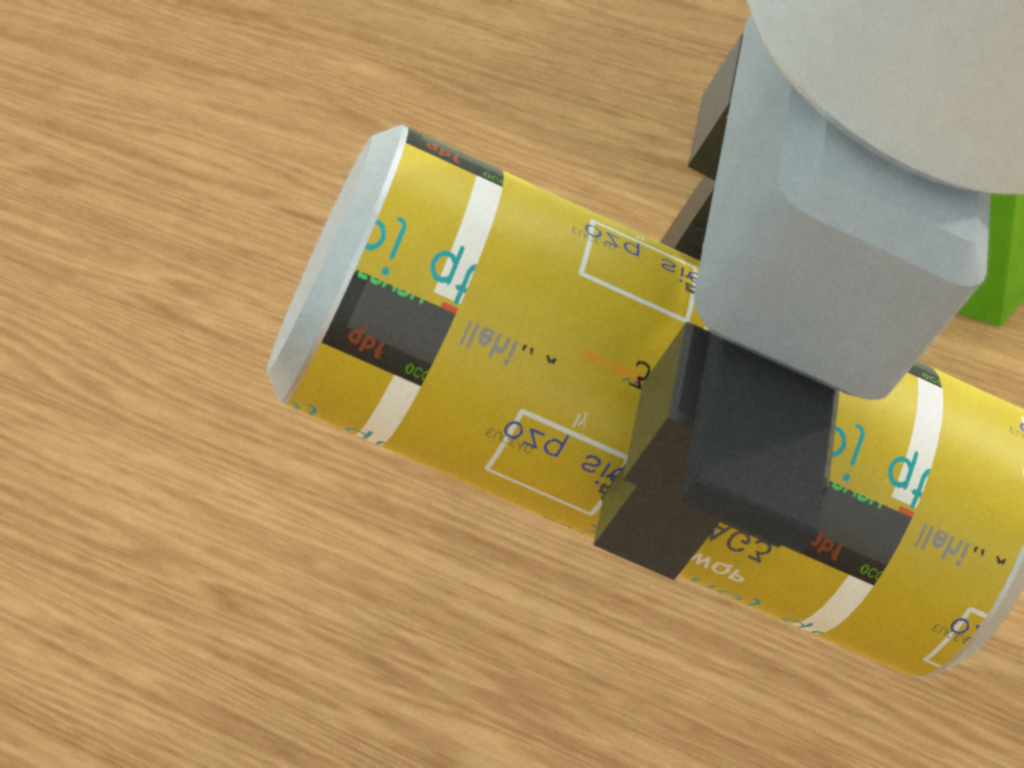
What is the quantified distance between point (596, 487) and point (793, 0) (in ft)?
0.33

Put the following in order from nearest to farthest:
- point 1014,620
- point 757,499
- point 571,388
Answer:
point 757,499
point 571,388
point 1014,620

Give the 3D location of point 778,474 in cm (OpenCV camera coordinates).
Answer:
(3.9, 1.3, 32.5)

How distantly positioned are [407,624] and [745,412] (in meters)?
1.57

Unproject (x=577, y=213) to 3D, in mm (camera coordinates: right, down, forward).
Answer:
(11, -29, 387)

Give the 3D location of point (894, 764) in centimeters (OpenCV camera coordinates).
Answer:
(29.6, 29.4, 173.5)

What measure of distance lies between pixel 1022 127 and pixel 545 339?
93mm

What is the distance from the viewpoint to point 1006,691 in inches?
70.79

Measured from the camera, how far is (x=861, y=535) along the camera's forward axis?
38.2 centimetres

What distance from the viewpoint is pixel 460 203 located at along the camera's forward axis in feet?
1.23

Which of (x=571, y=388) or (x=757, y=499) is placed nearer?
(x=757, y=499)

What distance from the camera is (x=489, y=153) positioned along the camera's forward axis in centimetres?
252.7

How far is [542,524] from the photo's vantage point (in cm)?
198.6

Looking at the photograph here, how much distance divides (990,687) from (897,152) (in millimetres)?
1547

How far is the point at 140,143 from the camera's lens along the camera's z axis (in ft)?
8.42

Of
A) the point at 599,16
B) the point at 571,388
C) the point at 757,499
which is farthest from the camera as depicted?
the point at 599,16

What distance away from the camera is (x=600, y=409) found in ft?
1.23

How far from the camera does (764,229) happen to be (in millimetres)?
319

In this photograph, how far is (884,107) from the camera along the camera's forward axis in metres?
0.31

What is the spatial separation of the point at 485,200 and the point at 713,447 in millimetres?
75

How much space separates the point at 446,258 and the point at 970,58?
10.1 cm

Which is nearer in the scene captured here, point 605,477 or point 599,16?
point 605,477
